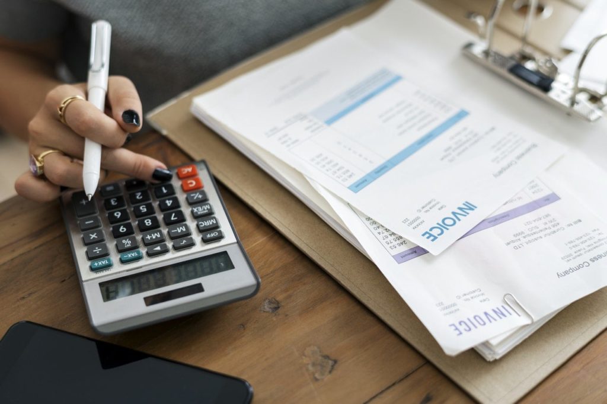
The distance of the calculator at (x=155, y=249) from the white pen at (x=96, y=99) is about 119 millimetres.
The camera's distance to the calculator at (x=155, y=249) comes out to 572 millimetres.
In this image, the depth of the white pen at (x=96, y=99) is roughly 617 millimetres.
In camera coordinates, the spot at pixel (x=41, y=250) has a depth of 595 millimetres.
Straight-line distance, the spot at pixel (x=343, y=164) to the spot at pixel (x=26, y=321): 231 millimetres.
